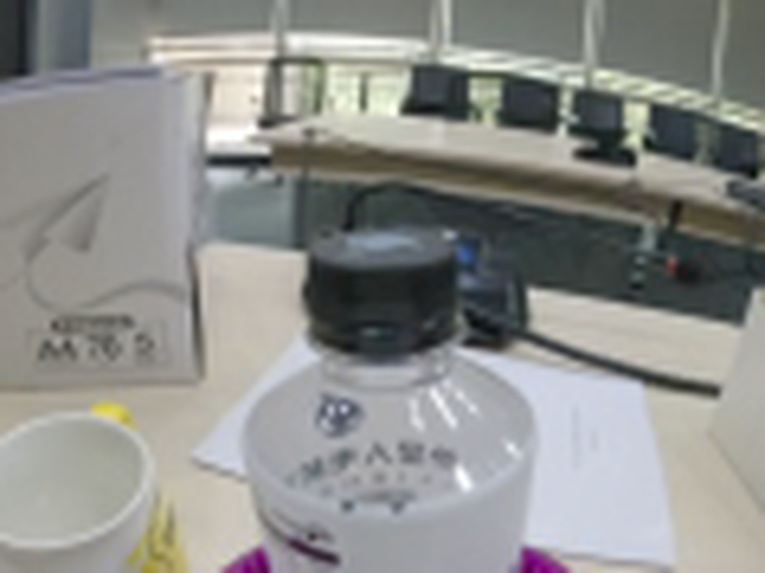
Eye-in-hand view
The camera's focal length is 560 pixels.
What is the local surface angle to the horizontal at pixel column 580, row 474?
0 degrees
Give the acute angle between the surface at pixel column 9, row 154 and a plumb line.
2 degrees
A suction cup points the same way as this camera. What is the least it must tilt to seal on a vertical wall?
22 degrees
